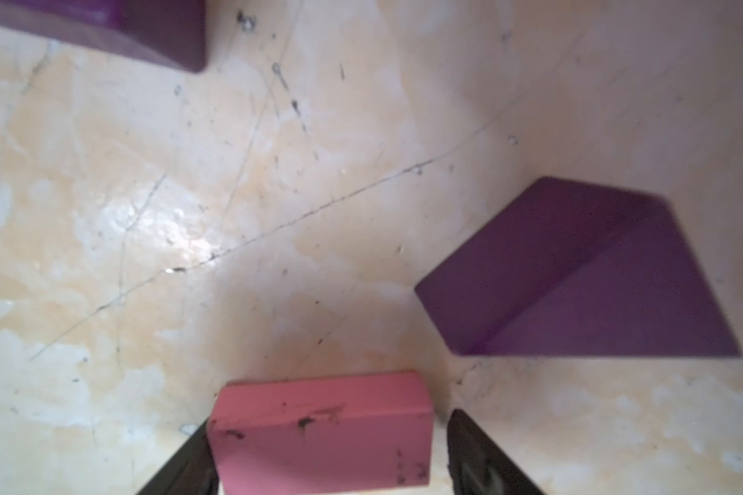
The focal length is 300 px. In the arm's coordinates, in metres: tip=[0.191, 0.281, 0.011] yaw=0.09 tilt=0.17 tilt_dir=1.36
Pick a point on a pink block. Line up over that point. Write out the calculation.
Pink block: at (319, 435)
Where the gripper would land: (329, 438)
Error right in the picture ≈ -0.004 m
Error up in the picture ≈ 0.014 m
Picture right, in the arm's axes = (cos(yaw), sin(yaw)) = (cos(0.09), sin(0.09)) = (0.996, 0.090)
Picture up, in the arm's axes = (-sin(yaw), cos(yaw)) = (-0.090, 0.996)
Move = error right × picture right + error up × picture up = -0.004 × (0.996, 0.090) + 0.014 × (-0.090, 0.996) = (-0.005, 0.014) m
Target = tip + move = (0.191, 0.281) + (-0.005, 0.014) = (0.186, 0.295) m
Distance to move = √((-0.005)² + 0.014²) = 0.015 m
Lined up before the move (within 0.02 m)? 0.015 < 0.02, so yes
